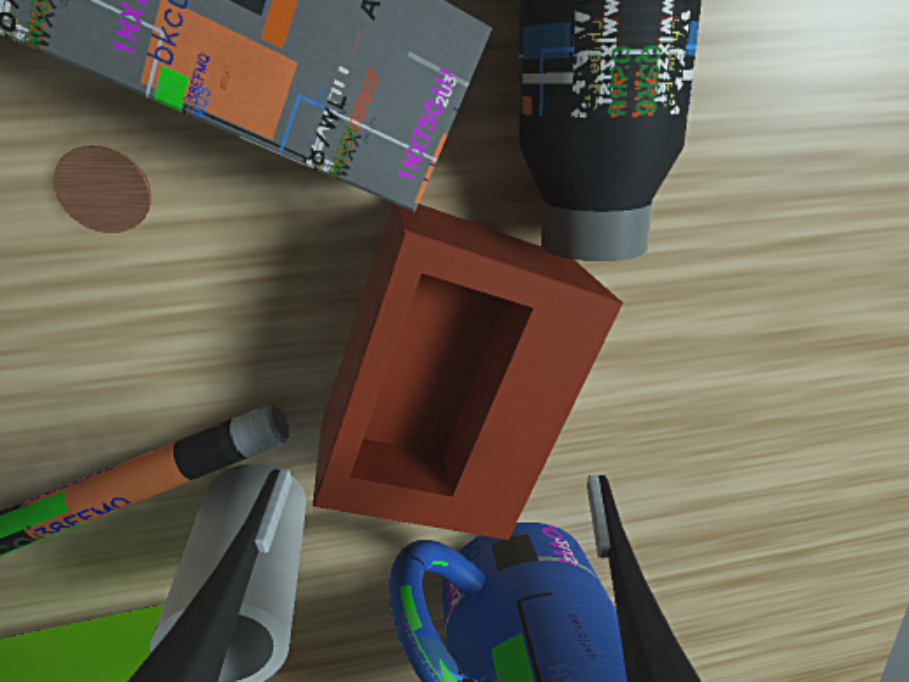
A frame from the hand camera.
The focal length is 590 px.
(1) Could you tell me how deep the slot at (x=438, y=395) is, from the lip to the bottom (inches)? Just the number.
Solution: 0.8
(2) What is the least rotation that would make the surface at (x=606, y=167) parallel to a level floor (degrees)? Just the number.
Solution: 30
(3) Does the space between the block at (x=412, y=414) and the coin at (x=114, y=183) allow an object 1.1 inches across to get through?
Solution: yes
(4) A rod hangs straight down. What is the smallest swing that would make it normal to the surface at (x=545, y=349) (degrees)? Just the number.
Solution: 0
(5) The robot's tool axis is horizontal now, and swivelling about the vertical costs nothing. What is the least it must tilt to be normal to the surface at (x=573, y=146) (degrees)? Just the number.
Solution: 52
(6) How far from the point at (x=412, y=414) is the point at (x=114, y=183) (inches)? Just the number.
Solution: 4.0
